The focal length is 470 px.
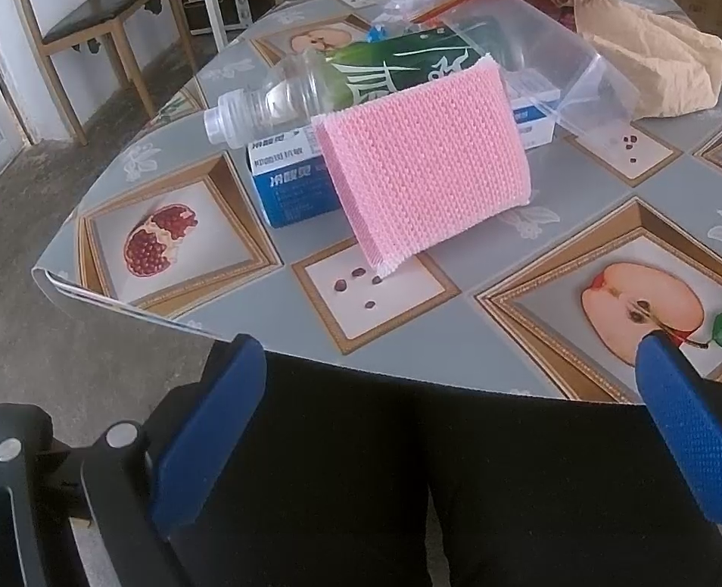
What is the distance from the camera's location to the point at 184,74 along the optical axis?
5.166 ft

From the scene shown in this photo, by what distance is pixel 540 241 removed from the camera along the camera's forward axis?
0.26 metres

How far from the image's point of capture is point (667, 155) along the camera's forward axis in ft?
0.93

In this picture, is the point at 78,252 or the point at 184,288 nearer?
the point at 184,288

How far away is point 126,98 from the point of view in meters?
1.54

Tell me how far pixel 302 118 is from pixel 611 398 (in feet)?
0.84

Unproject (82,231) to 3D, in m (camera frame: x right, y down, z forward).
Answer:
(-0.231, -0.038, 0.331)

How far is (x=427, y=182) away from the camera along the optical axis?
0.25 metres

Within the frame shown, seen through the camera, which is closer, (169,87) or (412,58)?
(412,58)

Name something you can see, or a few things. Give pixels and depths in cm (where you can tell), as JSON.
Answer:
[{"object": "pink cloth", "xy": [424, 164], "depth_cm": 24.3}, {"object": "clear plastic bag", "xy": [549, 54]}, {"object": "crumpled tan paper bag", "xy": [658, 62], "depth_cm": 26.4}, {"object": "blue-and-white box", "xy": [291, 183], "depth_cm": 27.2}, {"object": "clear plastic bottle", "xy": [329, 88]}]

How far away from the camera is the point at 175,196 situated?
334 millimetres

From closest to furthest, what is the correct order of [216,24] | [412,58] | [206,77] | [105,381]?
1. [412,58]
2. [206,77]
3. [105,381]
4. [216,24]

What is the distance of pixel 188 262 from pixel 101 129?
1.52 meters

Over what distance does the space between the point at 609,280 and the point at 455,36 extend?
0.675 ft

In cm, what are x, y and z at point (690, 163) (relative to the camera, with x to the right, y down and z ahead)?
(24.4, -9.0, 27.4)

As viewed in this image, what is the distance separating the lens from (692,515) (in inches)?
6.99

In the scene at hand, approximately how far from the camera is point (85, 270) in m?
0.30

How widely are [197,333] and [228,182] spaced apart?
0.13m
